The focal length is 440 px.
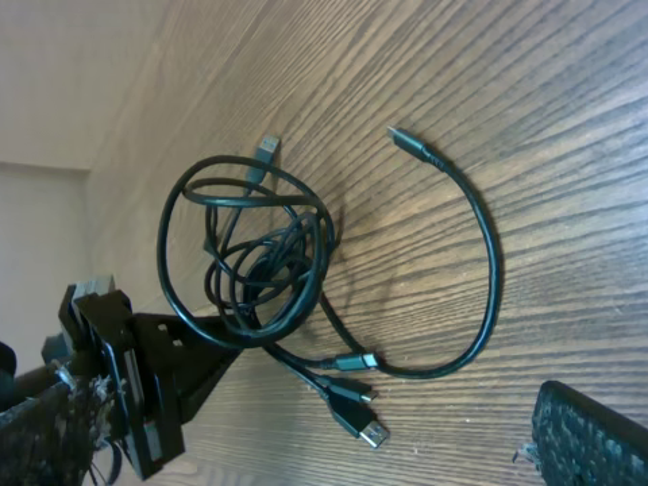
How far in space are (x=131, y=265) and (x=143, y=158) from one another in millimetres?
168

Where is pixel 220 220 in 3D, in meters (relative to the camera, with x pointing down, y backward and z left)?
(-0.022, -0.427, 0.100)

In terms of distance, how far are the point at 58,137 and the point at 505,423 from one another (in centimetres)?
84.2

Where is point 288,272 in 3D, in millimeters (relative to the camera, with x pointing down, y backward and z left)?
(20, -309, 25)

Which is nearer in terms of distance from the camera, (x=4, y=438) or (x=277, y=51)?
(x=4, y=438)

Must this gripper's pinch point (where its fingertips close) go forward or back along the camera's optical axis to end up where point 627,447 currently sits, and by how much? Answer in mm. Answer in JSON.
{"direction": "back", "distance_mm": 27}

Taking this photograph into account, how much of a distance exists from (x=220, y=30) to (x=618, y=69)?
1.201 feet

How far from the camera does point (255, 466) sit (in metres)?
0.38

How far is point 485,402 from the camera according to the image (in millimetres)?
209

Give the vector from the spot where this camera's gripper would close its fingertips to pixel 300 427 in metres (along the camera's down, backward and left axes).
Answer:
(0.103, -0.233, 0.017)

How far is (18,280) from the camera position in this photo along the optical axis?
82.6cm

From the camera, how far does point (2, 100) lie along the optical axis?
25.81 inches

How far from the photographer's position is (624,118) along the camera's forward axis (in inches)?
6.41

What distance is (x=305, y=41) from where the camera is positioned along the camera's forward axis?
318 mm

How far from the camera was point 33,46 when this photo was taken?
571 mm

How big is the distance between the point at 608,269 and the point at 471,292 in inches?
2.41

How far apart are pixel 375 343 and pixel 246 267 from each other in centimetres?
15.2

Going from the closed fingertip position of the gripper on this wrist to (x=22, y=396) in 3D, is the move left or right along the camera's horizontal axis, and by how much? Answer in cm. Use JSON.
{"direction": "left", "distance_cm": 14.9}

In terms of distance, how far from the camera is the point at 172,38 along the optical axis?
0.53 meters

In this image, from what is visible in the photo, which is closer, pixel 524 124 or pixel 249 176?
pixel 524 124

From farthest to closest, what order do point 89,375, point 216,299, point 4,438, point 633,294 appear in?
point 216,299 → point 89,375 → point 633,294 → point 4,438

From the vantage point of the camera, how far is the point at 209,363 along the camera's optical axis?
0.28 meters

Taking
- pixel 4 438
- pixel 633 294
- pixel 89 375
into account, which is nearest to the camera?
pixel 4 438

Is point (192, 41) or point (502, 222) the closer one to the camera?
point (502, 222)

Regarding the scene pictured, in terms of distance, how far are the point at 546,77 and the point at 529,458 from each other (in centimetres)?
16.6

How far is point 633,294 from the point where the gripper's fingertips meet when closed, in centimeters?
13.4

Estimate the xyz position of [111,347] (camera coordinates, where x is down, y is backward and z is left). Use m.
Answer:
(0.054, -0.225, 0.109)
